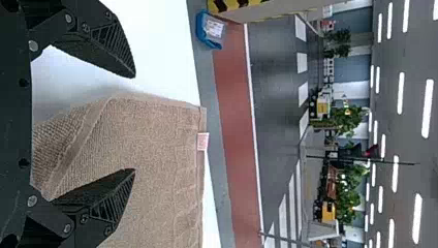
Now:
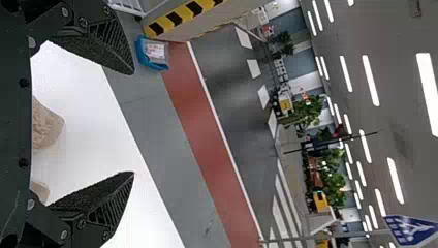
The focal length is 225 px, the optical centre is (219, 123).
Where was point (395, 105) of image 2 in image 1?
out of view
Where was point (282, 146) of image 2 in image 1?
[306, 148]
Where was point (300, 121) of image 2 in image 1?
[332, 128]
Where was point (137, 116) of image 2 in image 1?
hidden
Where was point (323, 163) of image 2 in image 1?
[343, 176]
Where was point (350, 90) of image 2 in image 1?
[399, 112]
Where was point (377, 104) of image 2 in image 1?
[425, 136]
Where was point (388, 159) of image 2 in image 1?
[417, 196]
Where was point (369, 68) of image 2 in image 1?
[430, 95]
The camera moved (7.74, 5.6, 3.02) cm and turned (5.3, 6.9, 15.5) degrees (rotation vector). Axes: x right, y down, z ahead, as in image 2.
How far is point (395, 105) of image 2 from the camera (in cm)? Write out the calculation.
In image 1: out of view, so can't triangulate
Depth ≈ 438.7 cm
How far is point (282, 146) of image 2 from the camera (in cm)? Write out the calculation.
In image 1: (306, 148)
Lens distortion: small
With the camera's turn undone = (306, 148) rotated by (-5.3, -6.9, -15.5) degrees = (283, 148)
Parallax in y = 148 − 146 = 2 px, too small to triangulate
Depth ≈ 690.1 cm
